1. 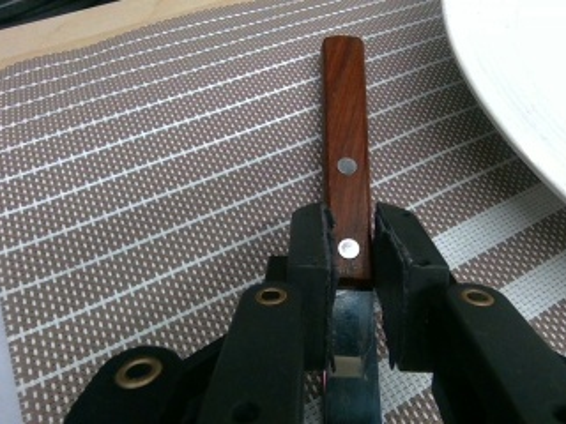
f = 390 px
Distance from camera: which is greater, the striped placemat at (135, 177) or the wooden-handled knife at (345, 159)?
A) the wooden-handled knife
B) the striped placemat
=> B
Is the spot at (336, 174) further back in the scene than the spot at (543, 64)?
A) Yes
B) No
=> B
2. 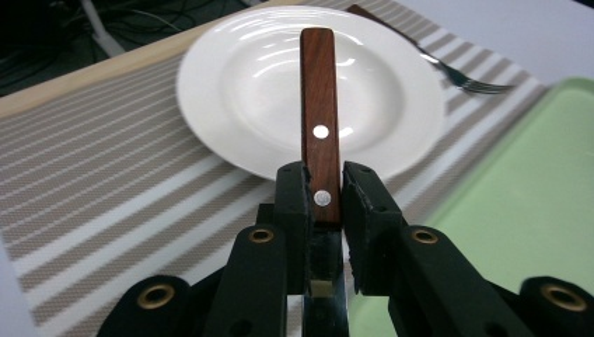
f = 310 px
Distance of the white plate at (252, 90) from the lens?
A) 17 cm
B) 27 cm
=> B
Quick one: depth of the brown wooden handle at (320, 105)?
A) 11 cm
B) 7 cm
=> A
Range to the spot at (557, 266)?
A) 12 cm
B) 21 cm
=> B
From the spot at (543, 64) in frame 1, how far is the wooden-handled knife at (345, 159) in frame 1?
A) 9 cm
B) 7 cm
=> A
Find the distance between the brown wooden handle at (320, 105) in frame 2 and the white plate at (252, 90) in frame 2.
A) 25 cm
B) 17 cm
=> B
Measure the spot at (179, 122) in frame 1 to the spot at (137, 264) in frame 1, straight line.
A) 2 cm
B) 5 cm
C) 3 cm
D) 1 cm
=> B
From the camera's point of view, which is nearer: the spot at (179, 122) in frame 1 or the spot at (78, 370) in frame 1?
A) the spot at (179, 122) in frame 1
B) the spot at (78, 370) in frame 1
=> B
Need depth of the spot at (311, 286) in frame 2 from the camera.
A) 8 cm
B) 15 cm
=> A
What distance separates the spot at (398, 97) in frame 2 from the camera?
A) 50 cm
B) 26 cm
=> B
